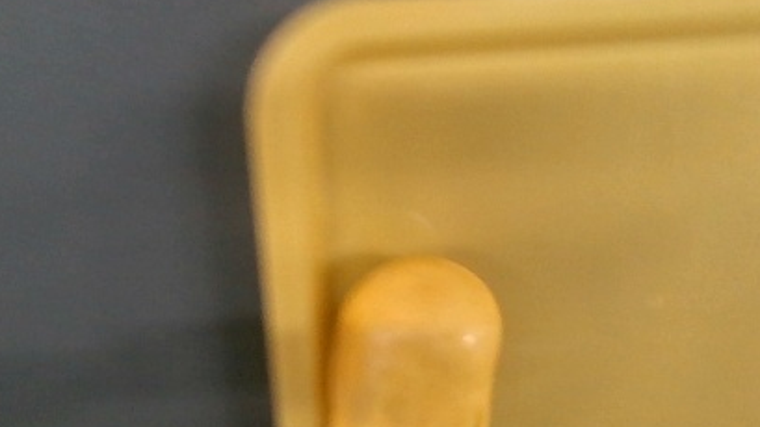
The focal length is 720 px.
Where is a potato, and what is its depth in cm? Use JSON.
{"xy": [411, 375], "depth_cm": 24.3}
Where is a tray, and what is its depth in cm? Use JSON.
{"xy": [649, 169], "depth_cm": 28.0}
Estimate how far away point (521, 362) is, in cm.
30.0
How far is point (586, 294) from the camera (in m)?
0.29
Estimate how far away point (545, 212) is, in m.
0.28
